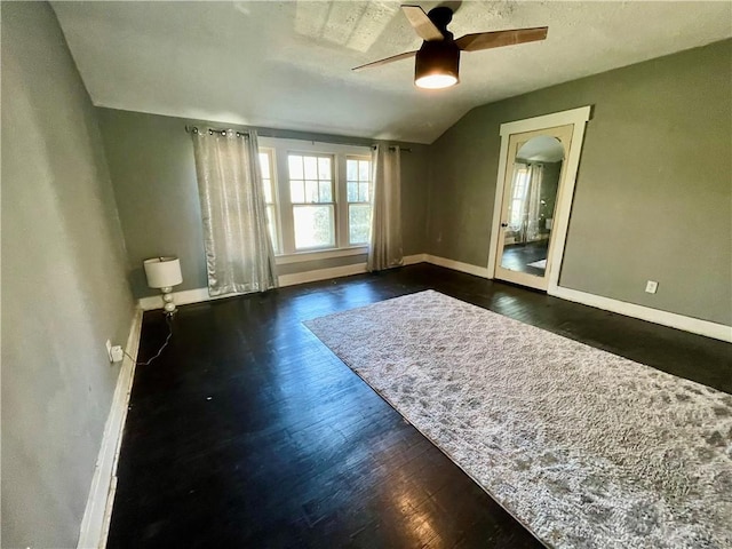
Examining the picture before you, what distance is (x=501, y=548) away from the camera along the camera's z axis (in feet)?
3.71

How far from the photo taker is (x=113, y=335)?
207 centimetres

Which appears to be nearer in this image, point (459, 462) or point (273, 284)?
point (459, 462)

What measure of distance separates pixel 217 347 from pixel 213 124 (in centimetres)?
258

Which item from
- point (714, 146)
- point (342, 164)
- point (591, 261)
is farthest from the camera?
point (342, 164)

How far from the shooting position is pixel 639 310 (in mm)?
3268

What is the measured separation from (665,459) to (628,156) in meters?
3.00

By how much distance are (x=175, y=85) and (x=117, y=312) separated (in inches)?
85.8

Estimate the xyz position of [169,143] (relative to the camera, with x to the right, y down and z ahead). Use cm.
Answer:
(-217, -145, 334)

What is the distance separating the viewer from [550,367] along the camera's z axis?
230 cm

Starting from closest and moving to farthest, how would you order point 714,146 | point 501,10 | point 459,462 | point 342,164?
point 459,462, point 501,10, point 714,146, point 342,164

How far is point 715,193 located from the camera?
271 centimetres

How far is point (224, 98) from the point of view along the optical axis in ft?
10.5

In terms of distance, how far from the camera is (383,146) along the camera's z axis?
4.69 metres

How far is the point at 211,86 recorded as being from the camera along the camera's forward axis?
298cm

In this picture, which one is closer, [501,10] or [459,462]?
[459,462]

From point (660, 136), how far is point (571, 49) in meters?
1.25

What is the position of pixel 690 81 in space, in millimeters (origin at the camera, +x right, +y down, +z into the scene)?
(2936, -1745, 2734)

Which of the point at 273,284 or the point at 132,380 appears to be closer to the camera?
the point at 132,380

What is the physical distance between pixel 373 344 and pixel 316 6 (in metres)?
2.53

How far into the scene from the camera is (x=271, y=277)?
13.6 ft

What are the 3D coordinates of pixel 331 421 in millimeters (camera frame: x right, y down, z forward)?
(-206, 868, 1784)

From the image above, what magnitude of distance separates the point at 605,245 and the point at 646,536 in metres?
3.12
